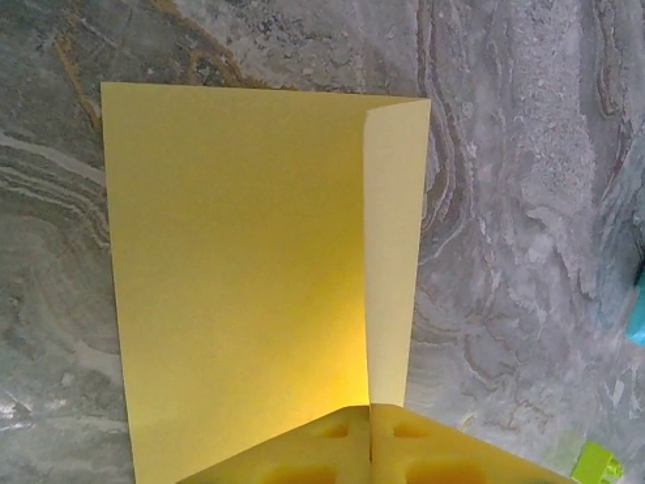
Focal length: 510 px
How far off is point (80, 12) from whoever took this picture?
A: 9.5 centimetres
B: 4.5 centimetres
A
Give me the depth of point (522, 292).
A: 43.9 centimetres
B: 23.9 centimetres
B
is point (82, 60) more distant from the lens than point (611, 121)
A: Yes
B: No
B
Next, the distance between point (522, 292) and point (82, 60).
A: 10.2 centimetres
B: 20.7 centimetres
B
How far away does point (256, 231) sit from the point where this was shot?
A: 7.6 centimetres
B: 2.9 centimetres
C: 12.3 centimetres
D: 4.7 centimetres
C
